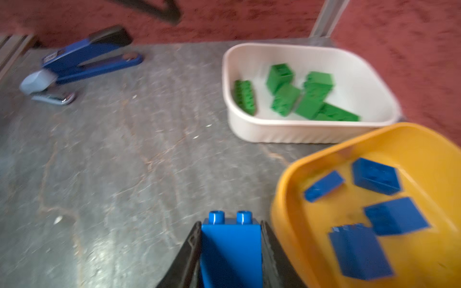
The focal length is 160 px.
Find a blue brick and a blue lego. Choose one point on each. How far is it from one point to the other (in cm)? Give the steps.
Blue brick: at (375, 176), depth ~ 21.2 cm
Blue lego: at (396, 217), depth ~ 17.6 cm
Offset across the image ~ 3.6 cm
Depth offset = 21.2 - 17.6 = 3.6 cm
Total distance = sqrt(offset across the image**2 + depth offset**2) = sqrt(3.6**2 + 3.6**2) = 5.1 cm
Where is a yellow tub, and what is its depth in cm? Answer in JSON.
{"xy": [383, 144], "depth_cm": 23.2}
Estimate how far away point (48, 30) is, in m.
0.356
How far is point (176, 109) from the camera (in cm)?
27.9
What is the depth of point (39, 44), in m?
0.372
